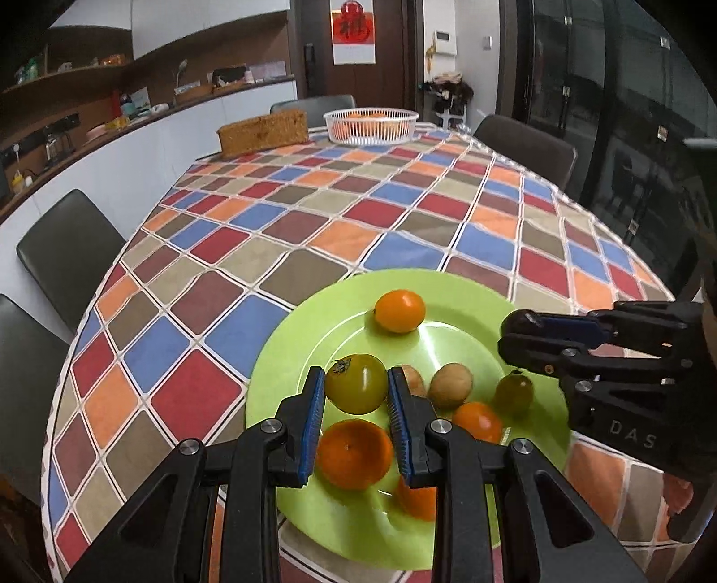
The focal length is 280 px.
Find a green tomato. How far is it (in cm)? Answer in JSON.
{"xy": [357, 381], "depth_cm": 10.8}
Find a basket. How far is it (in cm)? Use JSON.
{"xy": [359, 126], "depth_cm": 60.3}
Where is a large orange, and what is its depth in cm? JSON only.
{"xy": [354, 454], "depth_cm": 12.0}
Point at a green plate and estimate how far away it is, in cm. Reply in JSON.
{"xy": [364, 527], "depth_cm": 10.9}
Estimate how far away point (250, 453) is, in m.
0.063
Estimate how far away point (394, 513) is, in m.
0.117
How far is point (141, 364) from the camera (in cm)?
19.8
